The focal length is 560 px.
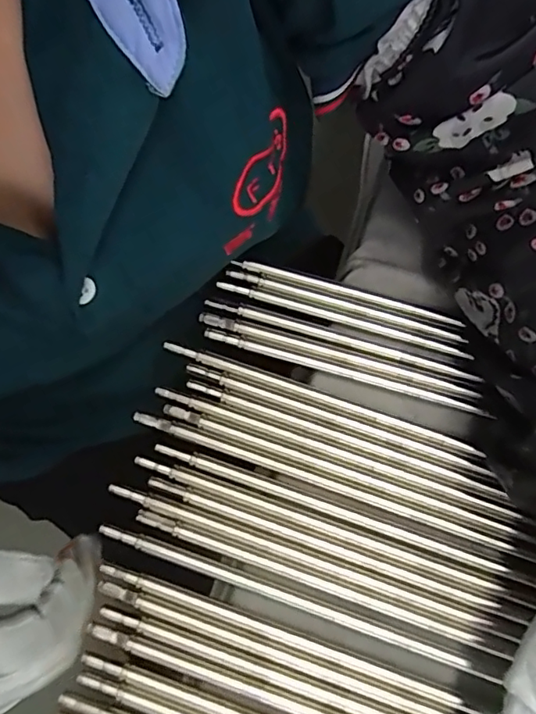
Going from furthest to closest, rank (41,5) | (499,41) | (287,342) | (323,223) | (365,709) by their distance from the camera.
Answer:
(323,223) → (287,342) → (365,709) → (499,41) → (41,5)

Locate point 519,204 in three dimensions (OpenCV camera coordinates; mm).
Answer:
(96, -58, 214)

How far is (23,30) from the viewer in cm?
16.2

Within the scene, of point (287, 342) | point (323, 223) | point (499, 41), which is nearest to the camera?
point (499, 41)

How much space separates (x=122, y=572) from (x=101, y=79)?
0.202m

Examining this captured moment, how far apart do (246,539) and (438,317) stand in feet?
0.500

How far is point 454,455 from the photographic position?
27.7cm

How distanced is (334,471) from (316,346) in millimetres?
65

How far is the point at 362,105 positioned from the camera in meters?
0.242

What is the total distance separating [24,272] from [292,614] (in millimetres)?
186

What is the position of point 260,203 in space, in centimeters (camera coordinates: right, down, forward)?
(-0.3, -6.4, 23.3)

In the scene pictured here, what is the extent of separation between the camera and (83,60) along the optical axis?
0.165 metres

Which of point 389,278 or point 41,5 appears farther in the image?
point 389,278

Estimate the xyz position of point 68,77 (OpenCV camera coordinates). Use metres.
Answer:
(-0.060, -0.084, 0.168)

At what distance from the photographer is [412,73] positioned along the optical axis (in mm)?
202

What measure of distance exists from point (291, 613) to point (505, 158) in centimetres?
21.4

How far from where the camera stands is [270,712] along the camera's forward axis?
0.790 feet

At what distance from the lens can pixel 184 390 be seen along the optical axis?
0.930 feet

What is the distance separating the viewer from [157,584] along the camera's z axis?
9.97 inches

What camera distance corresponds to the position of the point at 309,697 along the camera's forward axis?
243 mm

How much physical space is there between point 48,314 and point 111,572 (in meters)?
0.122

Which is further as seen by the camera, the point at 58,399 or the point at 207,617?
the point at 58,399

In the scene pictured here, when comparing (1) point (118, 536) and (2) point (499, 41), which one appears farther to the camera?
(1) point (118, 536)
